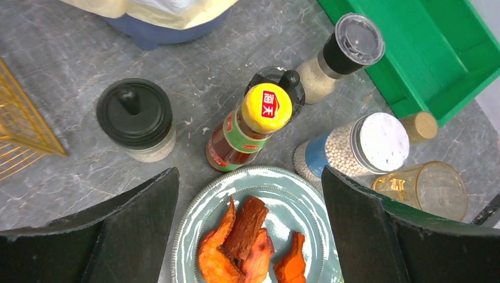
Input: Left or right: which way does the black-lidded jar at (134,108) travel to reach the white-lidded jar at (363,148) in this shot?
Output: right
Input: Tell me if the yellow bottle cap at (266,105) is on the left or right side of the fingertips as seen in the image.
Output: right
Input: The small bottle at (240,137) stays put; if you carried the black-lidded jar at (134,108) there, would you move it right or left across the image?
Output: right
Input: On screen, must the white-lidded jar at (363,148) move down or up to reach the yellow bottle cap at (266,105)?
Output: up
